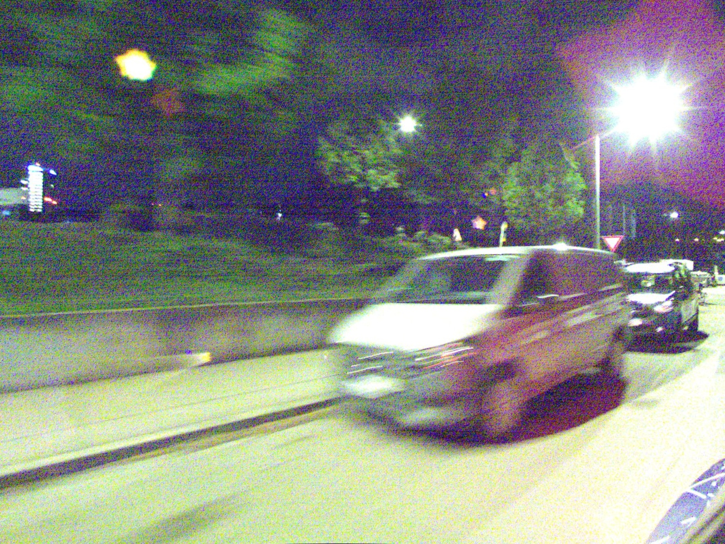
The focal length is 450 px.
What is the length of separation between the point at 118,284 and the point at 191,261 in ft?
4.56

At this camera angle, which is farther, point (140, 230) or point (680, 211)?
point (680, 211)

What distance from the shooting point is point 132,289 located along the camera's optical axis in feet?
22.7

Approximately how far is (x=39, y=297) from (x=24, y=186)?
161 inches

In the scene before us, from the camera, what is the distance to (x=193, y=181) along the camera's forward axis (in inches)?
405

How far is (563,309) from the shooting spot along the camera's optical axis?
209 inches

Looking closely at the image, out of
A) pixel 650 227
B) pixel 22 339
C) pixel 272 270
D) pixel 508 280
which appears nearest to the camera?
pixel 508 280

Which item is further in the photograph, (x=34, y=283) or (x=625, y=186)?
(x=625, y=186)

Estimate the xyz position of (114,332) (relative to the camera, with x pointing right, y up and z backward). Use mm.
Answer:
(-3427, -800, -6065)

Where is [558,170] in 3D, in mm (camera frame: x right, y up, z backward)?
(10643, 5343, -25084)

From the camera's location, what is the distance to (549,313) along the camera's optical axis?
5044 millimetres

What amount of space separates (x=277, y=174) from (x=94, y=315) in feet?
19.4

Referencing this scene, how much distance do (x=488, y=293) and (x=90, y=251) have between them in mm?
6797

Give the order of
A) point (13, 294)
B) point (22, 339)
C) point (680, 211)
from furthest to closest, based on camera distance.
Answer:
point (680, 211) > point (13, 294) > point (22, 339)

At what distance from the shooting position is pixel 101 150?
8758 millimetres

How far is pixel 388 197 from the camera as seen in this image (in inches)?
2214

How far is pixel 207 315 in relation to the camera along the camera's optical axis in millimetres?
6949

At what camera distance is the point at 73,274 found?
6747 mm

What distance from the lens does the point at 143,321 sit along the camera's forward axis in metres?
6.32

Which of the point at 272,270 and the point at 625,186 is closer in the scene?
the point at 272,270

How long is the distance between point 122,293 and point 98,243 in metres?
2.23

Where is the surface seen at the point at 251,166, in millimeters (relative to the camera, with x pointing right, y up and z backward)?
(-2506, 2283, -9979)

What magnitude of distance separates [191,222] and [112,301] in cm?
454
